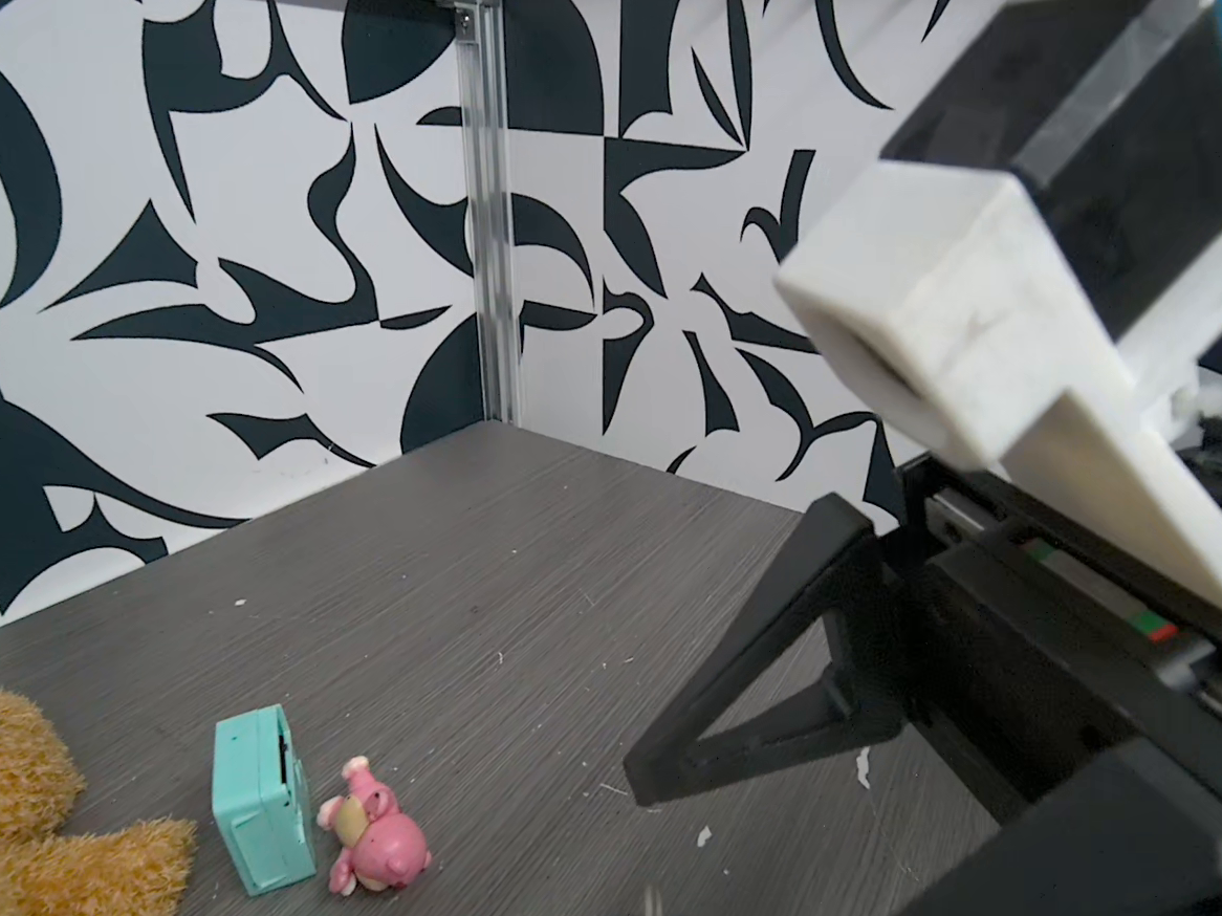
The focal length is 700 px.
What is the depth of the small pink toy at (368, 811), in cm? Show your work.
Real size ≈ 6.6 cm
Edge pixels: (358, 756), (383, 889)
Apparent size = √((383 − 358)² + (889 − 756)²) = 135 px
Distance from the camera = focal length × real size ÷ apparent size = 700 × 6.6 ÷ 135 = 34.2 cm
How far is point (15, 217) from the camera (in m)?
0.481
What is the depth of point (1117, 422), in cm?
9.0
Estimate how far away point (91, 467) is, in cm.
55.7
